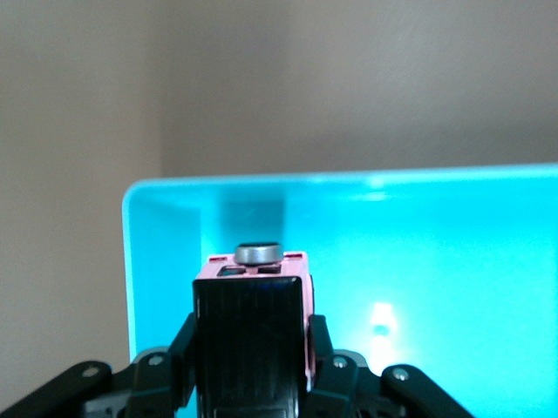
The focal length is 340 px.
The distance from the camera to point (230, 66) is 29 centimetres.
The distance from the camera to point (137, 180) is 30 centimetres.
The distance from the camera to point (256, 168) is 29 centimetres.
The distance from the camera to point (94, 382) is 10 centimetres.
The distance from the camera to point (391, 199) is 28 centimetres.
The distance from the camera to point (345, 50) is 28 centimetres.
